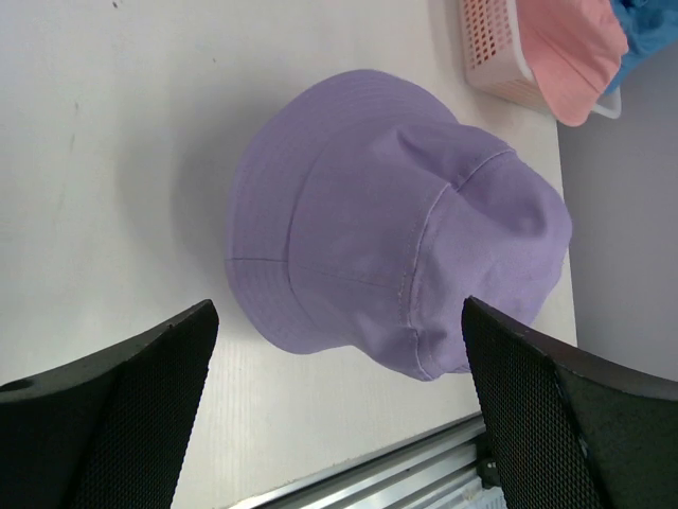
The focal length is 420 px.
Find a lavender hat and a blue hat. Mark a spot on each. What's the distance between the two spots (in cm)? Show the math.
Lavender hat: pixel (392, 223), depth: about 20.5 cm
Blue hat: pixel (646, 32), depth: about 59.8 cm
Gap across the image: about 52.1 cm
Depth gap = 59.8 - 20.5 = 39.3 cm
Total distance = sqrt(gap across the image^2 + depth gap^2) = sqrt(52.1^2 + 39.3^2) = 65.3 cm
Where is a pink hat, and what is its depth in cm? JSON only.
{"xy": [572, 53], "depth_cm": 51.9}
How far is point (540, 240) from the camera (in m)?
0.21
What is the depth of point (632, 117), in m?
0.76
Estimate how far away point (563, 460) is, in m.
0.08
